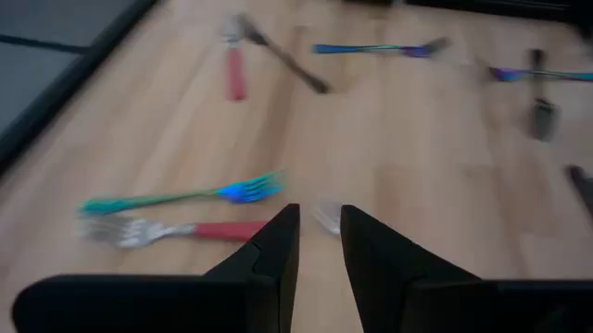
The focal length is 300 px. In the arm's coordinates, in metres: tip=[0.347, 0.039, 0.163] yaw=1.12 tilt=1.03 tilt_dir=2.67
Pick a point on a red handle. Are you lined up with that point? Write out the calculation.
Red handle: pixel (225, 230)
Where the gripper would land, going straight down: (306, 326)
Offset right in the picture ~ -0.074 m
Offset up in the picture ~ 0.077 m
Picture right, in the arm's axes = (cos(yaw), sin(yaw)) = (cos(1.12), sin(1.12)) = (0.436, 0.900)
Picture up, in the arm's axes = (-sin(yaw), cos(yaw)) = (-0.900, 0.436)
Move = offset right * picture right + offset up * picture up = -0.074 * (0.436, 0.900) + 0.077 * (-0.900, 0.436) = (-0.102, -0.033) m
Goal = tip + move = (0.347, 0.039) + (-0.102, -0.033) = (0.245, 0.006) m
Length of the move = sqrt((-0.102)**2 + (-0.033)**2) = 0.107 m
Lined up (within 0.02 m)? 0.107 >= 0.02, so no
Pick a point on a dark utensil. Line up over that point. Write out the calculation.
Dark utensil: pixel (254, 35)
Where the gripper would land, going straight down: (306, 326)
Offset right in the picture ~ -0.075 m
Offset up in the picture ~ 0.403 m
Picture right, in the arm's axes = (cos(yaw), sin(yaw)) = (cos(1.12), sin(1.12)) = (0.436, 0.900)
Picture up, in the arm's axes = (-sin(yaw), cos(yaw)) = (-0.900, 0.436)
Move = offset right * picture right + offset up * picture up = -0.075 * (0.436, 0.900) + 0.403 * (-0.900, 0.436) = (-0.395, 0.108) m
Goal = tip + move = (0.347, 0.039) + (-0.395, 0.108) = (-0.048, 0.147) m
Length of the move = sqrt((-0.395)**2 + 0.108**2) = 0.409 m
Lined up before moving (within 0.02 m)? 0.409 >= 0.02, so no
